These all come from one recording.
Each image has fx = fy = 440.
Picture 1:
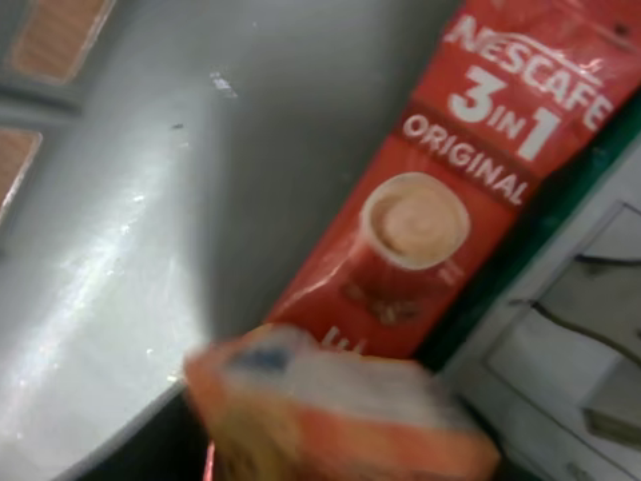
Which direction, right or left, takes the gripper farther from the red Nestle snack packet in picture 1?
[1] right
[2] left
[2] left
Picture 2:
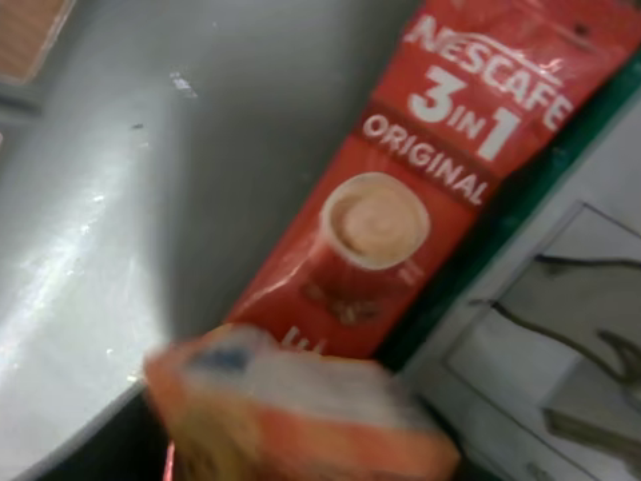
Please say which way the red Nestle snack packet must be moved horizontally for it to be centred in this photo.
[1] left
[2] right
[1] left
